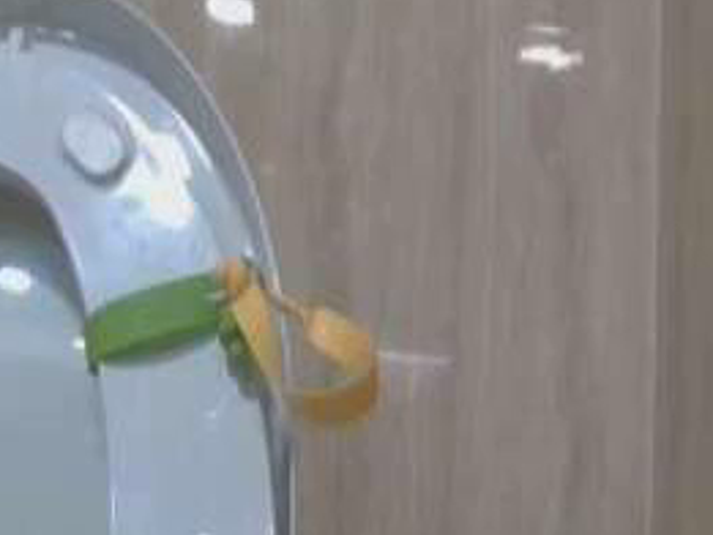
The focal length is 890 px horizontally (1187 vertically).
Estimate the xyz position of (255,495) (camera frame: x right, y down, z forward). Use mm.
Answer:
(-45, 80, 425)

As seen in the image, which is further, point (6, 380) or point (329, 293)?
point (329, 293)

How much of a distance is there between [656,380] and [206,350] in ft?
1.378

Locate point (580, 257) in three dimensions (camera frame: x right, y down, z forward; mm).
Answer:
(197, -7, 759)

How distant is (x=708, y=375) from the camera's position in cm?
60.6

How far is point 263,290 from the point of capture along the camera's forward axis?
0.457m

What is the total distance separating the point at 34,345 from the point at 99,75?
12.8 cm

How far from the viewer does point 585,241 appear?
76.2 centimetres

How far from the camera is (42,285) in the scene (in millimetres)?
519

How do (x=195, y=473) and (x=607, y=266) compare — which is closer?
(x=195, y=473)

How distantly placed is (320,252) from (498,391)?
0.175 meters

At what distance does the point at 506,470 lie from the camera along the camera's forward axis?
28.62 inches

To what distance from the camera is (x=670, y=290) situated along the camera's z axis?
27.82 inches

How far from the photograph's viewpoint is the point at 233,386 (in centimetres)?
45.2

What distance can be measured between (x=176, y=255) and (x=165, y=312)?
1.11 inches

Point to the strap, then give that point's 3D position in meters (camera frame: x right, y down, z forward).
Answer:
(176, 320), at (-0.087, 0.020, 0.462)

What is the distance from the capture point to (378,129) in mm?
793
